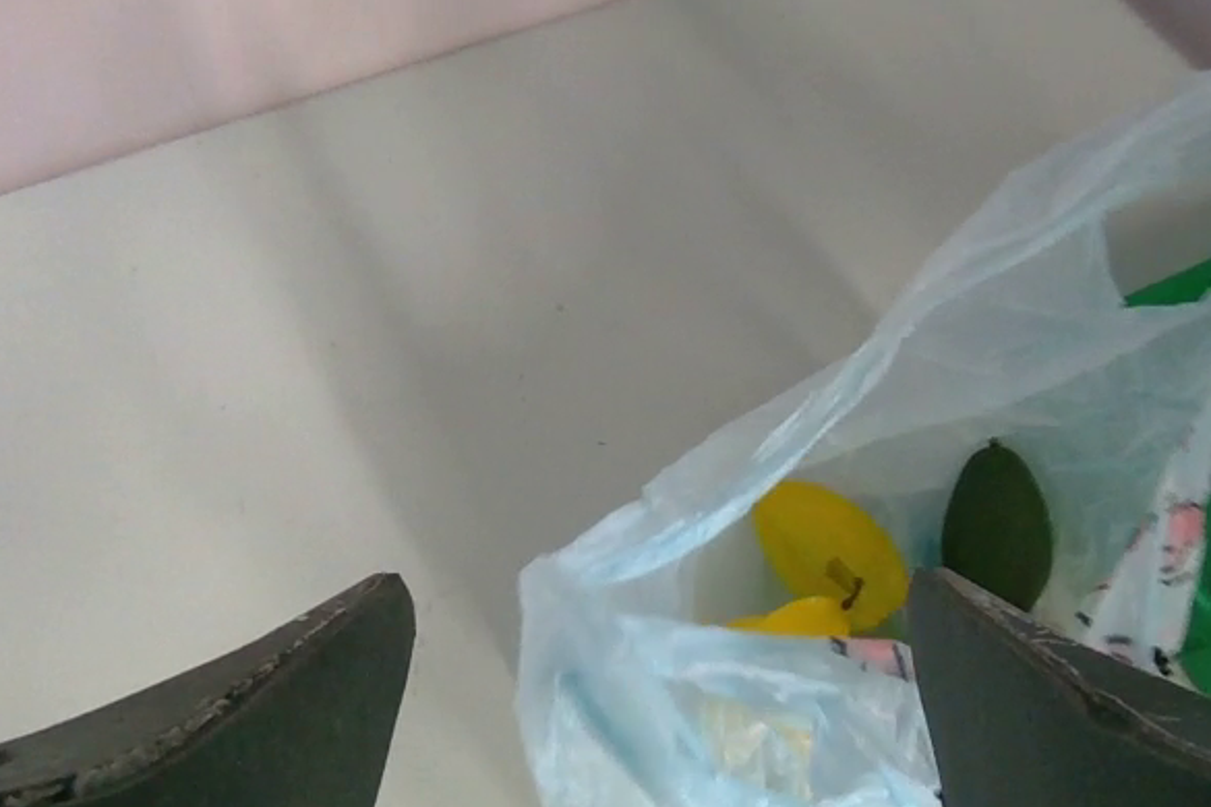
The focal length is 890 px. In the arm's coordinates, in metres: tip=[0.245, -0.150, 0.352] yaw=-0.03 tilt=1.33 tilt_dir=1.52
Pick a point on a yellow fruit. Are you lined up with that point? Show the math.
Yellow fruit: pixel (826, 545)
Spot straight below the gripper: (629, 742)
Error right in the picture ≈ 0.107 m
Error up in the picture ≈ 0.128 m
Picture right, in the arm's axes = (cos(yaw), sin(yaw)) = (cos(-0.03), sin(-0.03)) = (1.000, -0.030)
Picture up, in the arm's axes = (-sin(yaw), cos(yaw)) = (0.030, 1.000)
Move = error right × picture right + error up × picture up = 0.107 × (1.000, -0.030) + 0.128 × (0.030, 1.000) = (0.111, 0.125) m
New position = tip + move = (0.245, -0.150) + (0.111, 0.125) = (0.356, -0.025) m
Length of the move = √(0.111² + 0.125²) = 0.167 m
Lined up (within 0.02 m)? 0.167 ≥ 0.02, so no
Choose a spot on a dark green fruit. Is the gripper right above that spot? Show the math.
Dark green fruit: pixel (998, 514)
Spot straight below the gripper: (629, 742)
Error right in the picture ≈ 0.204 m
Error up in the picture ≈ 0.147 m
Picture right, in the arm's axes = (cos(yaw), sin(yaw)) = (cos(-0.03), sin(-0.03)) = (1.000, -0.030)
Picture up, in the arm's axes = (-sin(yaw), cos(yaw)) = (0.030, 1.000)
Move = error right × picture right + error up × picture up = 0.204 × (1.000, -0.030) + 0.147 × (0.030, 1.000) = (0.208, 0.141) m
New position = tip + move = (0.245, -0.150) + (0.208, 0.141) = (0.453, -0.009) m
Length of the move = √(0.208² + 0.141²) = 0.251 m
Lined up (within 0.02 m)? 0.251 ≥ 0.02, so no
